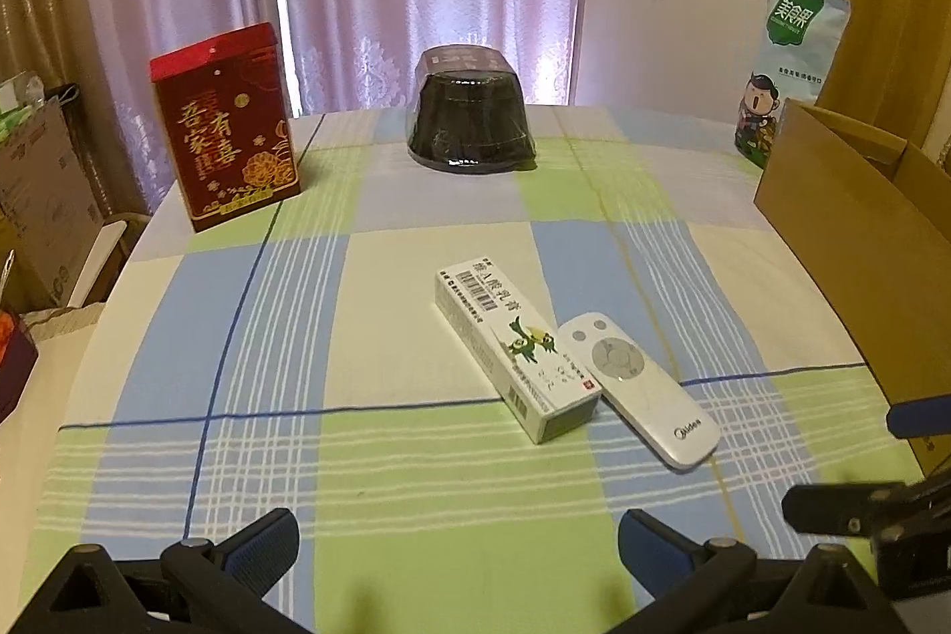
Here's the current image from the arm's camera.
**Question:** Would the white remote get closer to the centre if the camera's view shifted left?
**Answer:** no

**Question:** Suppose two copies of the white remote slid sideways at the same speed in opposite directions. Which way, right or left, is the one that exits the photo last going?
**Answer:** left

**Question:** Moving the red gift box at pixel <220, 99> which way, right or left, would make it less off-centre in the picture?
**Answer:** right

